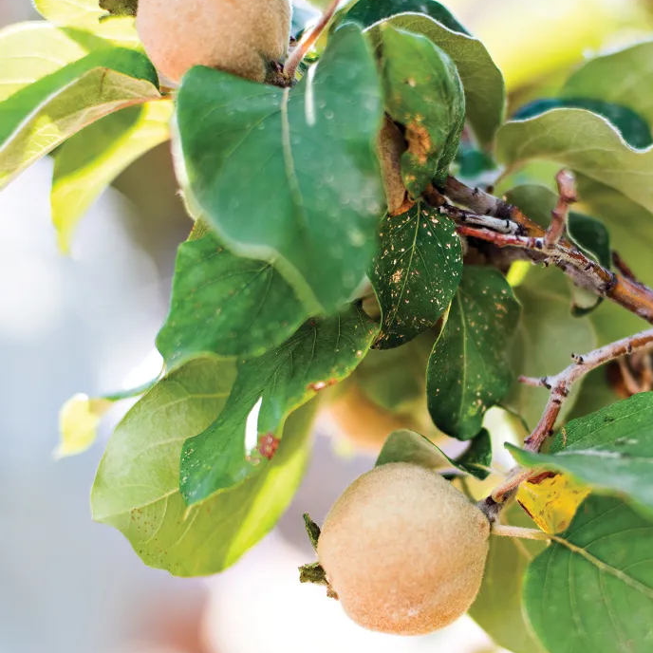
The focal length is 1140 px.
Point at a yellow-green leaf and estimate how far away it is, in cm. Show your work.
Location: (102, 160)
Opposite edges: (52, 214), (159, 100)
Span in pixels = sqrt((159 - 52)^2 + (214 - 100)^2) = 156 px
Physical span: about 5.0 cm
Distance = focal length * physical span / span in pixels = 1140 * 5.0 / 156 = 36.5 cm
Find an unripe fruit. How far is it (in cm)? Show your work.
Location: (404, 550)
Opposite edges: (365, 474), (441, 627)
Span in pixels = sqrt((441 - 365)^2 + (627 - 474)^2) = 171 px
Physical span: about 4.4 cm
Distance = focal length * physical span / span in pixels = 1140 * 4.4 / 171 = 29.3 cm
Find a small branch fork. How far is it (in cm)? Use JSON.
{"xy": [558, 401], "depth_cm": 30.4}
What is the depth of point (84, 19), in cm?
32.5
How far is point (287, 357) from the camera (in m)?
0.289
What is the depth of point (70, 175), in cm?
36.5
